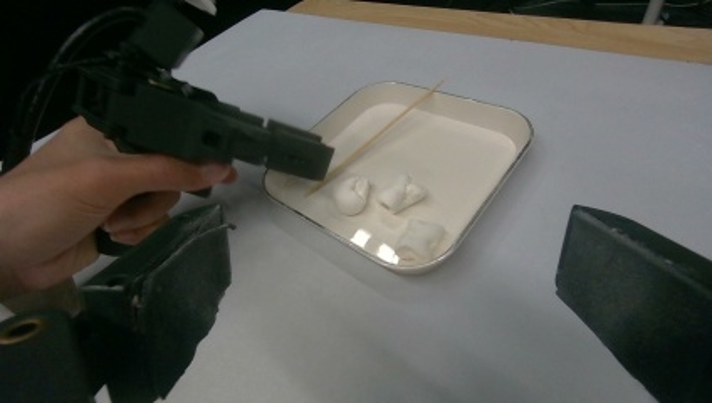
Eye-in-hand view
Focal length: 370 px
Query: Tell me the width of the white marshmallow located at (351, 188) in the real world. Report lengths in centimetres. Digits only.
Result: 2.2
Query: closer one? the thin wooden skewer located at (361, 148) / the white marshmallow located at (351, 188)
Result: white marshmallow
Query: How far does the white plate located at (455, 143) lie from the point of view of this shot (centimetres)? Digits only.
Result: 26.9
